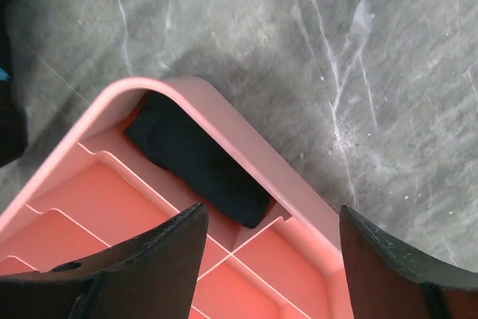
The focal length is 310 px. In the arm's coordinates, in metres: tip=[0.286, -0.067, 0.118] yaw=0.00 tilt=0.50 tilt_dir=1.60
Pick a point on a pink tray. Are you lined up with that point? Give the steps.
Pink tray: pixel (98, 194)
Where the gripper would land: (276, 188)
Offset right in the picture ≈ -0.135 m
Offset up in the picture ≈ -0.029 m
Picture right, in the arm's axes = (cos(yaw), sin(yaw)) = (cos(0.00), sin(0.00)) = (1.000, 0.000)
Picture up, in the arm's axes = (-sin(yaw), cos(yaw)) = (0.000, 1.000)
Move = offset right × picture right + offset up × picture up = -0.135 × (1.000, 0.000) + (-0.029) × (0.000, 1.000) = (-0.135, -0.029) m
Target = tip + move = (0.286, -0.067) + (-0.135, -0.029) = (0.151, -0.096) m
Length of the move = √((-0.135)² + (-0.029)²) = 0.138 m
Lined up (within 0.02 m)? 0.138 ≥ 0.02, so no
